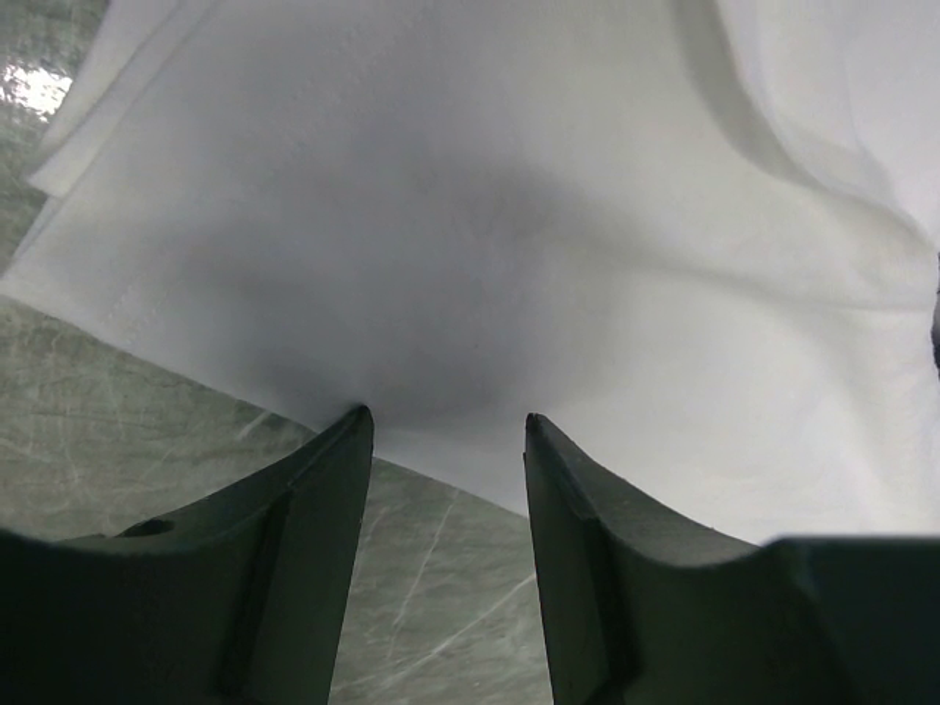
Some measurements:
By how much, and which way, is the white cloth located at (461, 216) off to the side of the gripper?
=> right 4 mm
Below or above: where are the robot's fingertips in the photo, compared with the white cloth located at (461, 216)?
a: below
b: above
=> a
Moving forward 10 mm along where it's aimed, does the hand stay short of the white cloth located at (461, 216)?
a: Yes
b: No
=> a
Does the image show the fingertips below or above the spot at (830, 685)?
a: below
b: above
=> b
